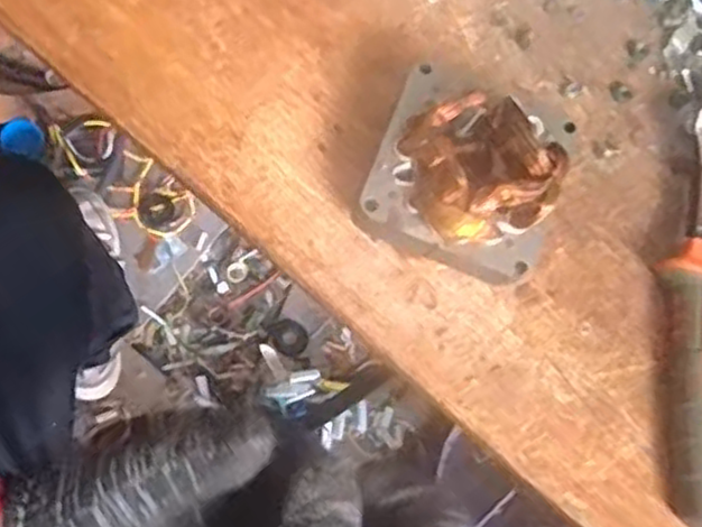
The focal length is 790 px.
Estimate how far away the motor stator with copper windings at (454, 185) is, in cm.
35.6
